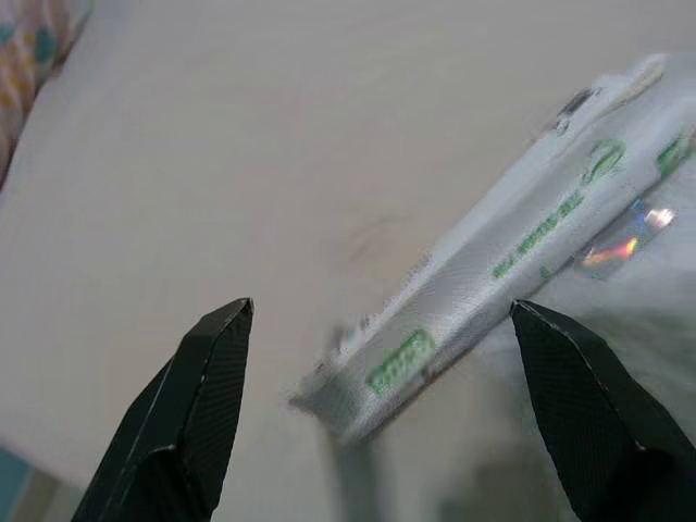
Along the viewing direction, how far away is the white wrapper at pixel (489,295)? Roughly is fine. approximately 11 centimeters
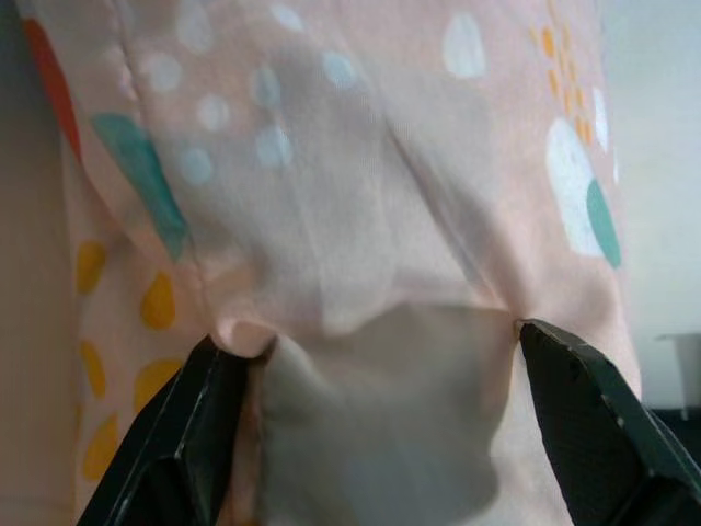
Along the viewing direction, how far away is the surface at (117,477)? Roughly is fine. approximately 6 centimeters
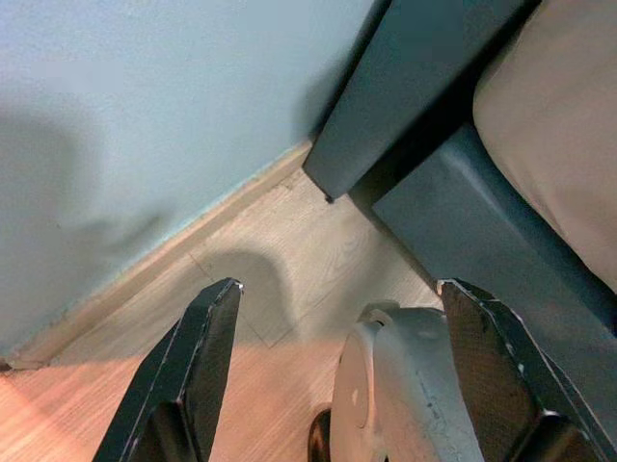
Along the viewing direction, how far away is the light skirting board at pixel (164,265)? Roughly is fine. approximately 55 centimeters
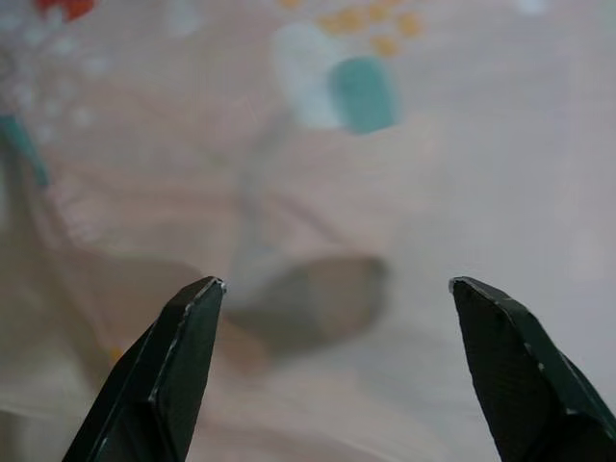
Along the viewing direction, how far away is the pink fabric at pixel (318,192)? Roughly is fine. approximately 13 centimeters
